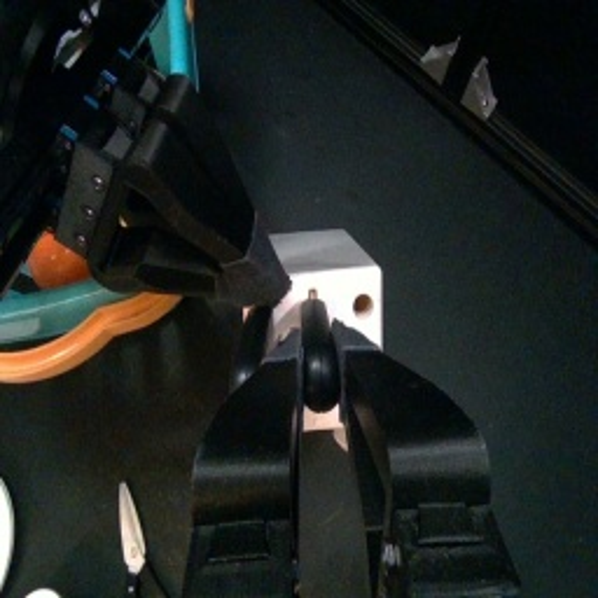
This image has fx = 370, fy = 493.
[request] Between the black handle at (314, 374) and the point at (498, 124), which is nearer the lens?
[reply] the black handle at (314, 374)
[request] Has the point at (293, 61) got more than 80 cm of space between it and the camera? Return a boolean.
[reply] false
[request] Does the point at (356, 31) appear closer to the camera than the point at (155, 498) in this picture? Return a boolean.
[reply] false
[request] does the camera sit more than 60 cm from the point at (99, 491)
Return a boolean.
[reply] false
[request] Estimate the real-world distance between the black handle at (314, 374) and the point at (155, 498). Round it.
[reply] about 22 cm
